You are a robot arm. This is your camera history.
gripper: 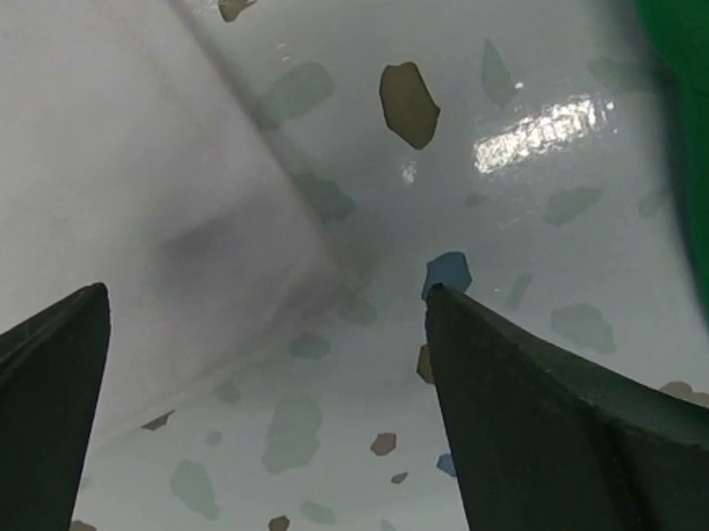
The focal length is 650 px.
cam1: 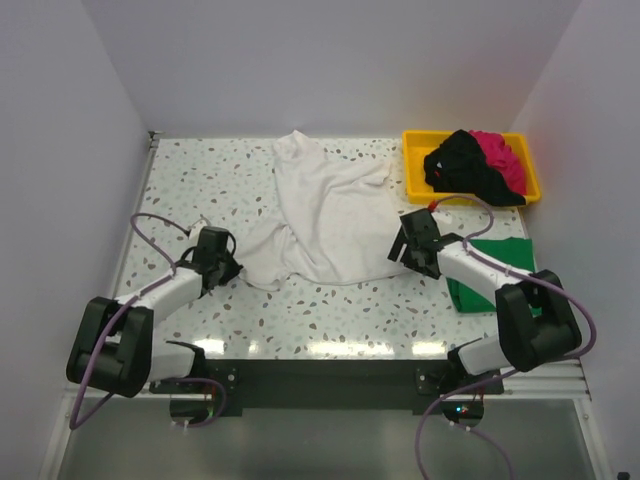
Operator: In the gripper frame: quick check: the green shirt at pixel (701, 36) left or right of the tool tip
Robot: Right.
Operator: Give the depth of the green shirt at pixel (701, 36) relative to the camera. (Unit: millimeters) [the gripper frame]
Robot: 120 millimetres.
